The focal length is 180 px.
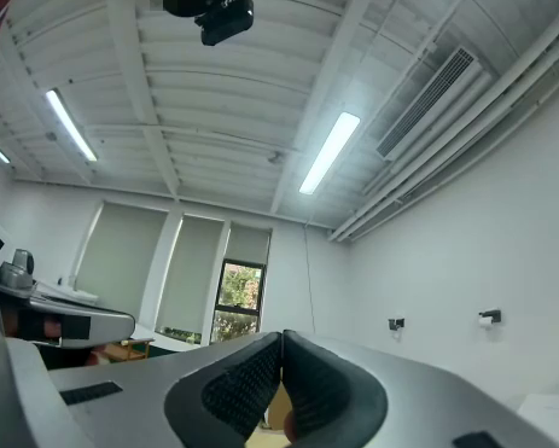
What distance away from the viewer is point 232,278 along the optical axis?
344.5 cm

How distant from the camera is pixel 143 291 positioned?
9.535 ft

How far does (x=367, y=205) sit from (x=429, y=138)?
136.0cm

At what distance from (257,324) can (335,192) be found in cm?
285.6

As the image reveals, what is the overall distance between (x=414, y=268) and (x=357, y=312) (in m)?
1.51

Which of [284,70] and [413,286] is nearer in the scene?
[284,70]

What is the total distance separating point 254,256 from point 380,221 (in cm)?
254.4

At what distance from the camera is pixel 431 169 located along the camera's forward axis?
5.958 ft

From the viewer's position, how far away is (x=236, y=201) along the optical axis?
367.2cm

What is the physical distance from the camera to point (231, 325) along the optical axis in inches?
120.86

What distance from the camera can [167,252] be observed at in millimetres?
3273

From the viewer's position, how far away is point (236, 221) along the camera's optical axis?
3.85m

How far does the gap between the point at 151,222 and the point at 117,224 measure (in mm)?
876

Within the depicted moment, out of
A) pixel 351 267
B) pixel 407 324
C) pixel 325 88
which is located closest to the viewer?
pixel 325 88

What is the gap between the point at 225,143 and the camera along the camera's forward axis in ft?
8.33

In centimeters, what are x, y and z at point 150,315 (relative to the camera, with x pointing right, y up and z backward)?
(-239.3, -165.1, -270.3)

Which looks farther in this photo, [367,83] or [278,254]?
[278,254]

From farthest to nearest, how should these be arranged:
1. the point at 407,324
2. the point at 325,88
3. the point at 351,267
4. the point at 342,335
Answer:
the point at 351,267 → the point at 342,335 → the point at 407,324 → the point at 325,88

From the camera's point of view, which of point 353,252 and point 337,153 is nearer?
point 337,153

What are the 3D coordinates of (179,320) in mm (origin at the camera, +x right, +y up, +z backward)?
(-1874, -1769, -2870)

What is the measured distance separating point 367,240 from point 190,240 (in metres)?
3.63

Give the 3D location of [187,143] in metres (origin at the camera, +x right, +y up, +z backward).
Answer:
(-1.403, 1.264, -2.551)

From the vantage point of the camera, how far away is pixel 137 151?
2.67 meters
